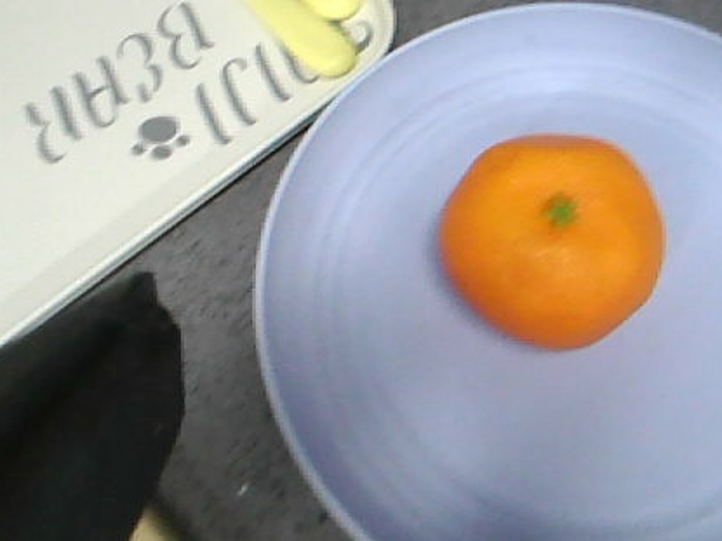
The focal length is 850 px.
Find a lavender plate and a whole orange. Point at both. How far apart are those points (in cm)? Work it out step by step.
Lavender plate: at (376, 421), depth: about 28.7 cm
Whole orange: at (552, 239), depth: about 25.5 cm
Difference across the image: about 8.5 cm
Depth difference = 28.7 - 25.5 = 3.2 cm
Total distance = sqrt(difference across the image^2 + depth difference^2) = sqrt(8.5^2 + 3.2^2) = 9.1 cm
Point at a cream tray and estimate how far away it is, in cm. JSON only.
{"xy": [25, 4], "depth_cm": 35.5}
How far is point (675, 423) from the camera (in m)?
0.288
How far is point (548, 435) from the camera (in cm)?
28.7
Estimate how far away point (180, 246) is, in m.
0.313
